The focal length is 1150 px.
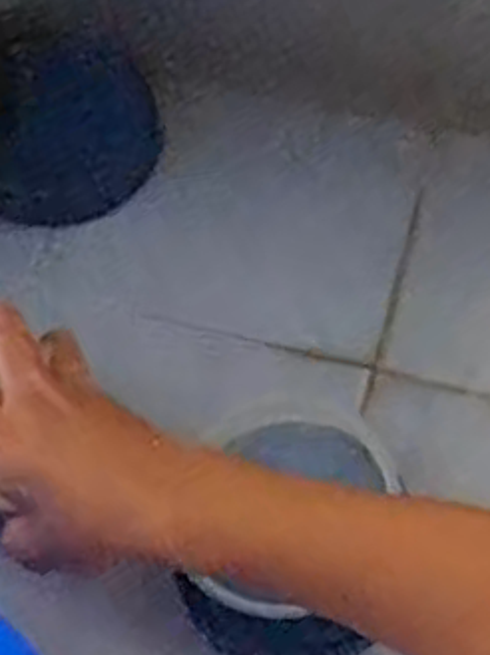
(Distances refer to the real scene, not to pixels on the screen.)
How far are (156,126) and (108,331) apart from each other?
0.402ft

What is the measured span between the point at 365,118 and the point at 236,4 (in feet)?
0.311

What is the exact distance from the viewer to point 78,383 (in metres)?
0.537

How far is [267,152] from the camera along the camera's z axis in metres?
0.665

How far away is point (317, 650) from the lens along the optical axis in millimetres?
562

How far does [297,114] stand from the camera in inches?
25.79

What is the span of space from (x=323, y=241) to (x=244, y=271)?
51mm

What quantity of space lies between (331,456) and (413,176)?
7.11 inches

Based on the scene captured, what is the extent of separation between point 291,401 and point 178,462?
0.105 meters

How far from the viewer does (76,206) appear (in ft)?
2.237

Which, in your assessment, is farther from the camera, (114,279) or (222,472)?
(114,279)

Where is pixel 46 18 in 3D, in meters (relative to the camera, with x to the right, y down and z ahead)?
(-0.107, -0.169, 0.643)

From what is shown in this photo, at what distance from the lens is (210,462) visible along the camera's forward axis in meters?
0.501

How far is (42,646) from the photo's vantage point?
560 millimetres

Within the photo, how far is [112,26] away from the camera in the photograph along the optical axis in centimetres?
64.1

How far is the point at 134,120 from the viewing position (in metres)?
0.668

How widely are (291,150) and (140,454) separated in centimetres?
23.3

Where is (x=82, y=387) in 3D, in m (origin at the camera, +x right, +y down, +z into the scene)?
(-0.074, 0.027, 0.536)

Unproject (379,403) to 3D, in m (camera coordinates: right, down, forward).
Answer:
(0.074, 0.042, 0.625)
